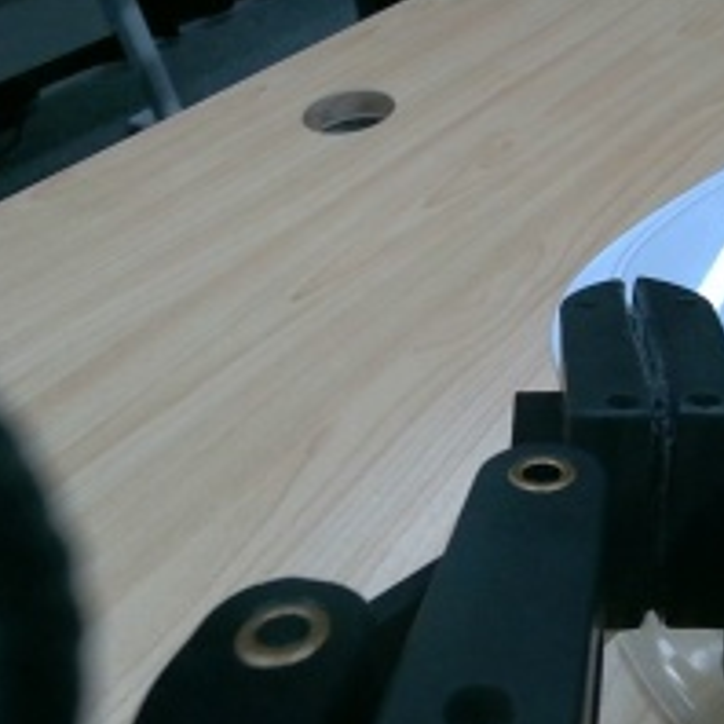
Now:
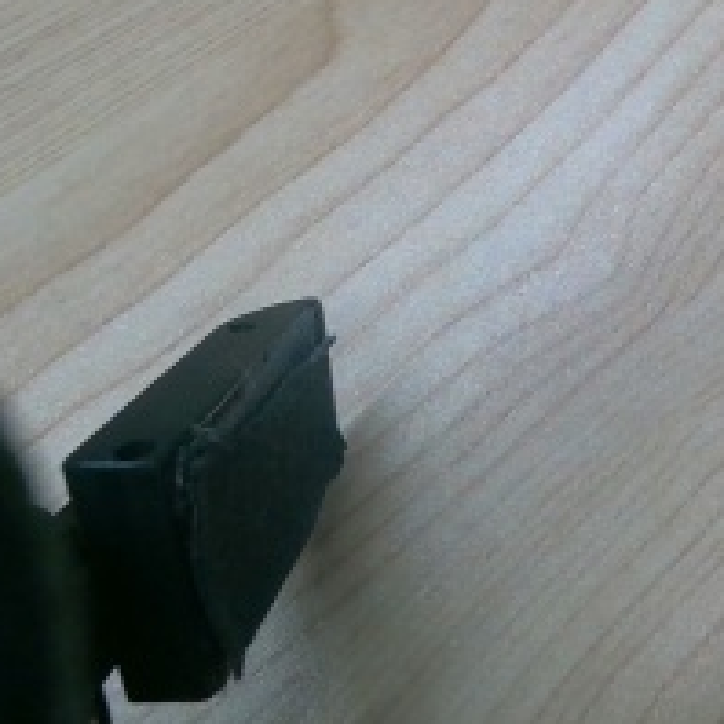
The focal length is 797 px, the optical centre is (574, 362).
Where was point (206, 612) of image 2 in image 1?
on the gripper
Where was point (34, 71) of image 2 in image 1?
out of view
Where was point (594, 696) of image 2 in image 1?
out of view
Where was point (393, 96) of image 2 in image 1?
out of view
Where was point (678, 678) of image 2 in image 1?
out of view
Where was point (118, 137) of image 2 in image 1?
out of view
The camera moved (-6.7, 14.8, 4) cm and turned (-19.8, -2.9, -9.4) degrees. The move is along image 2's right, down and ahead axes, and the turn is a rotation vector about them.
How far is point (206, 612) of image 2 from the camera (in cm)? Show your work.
In image 1: it moves with the camera, so can't triangulate
Estimated depth ≈ 6.0 cm
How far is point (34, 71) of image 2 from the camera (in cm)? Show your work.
In image 1: out of view, so can't triangulate
Estimated depth ≈ 13.0 cm
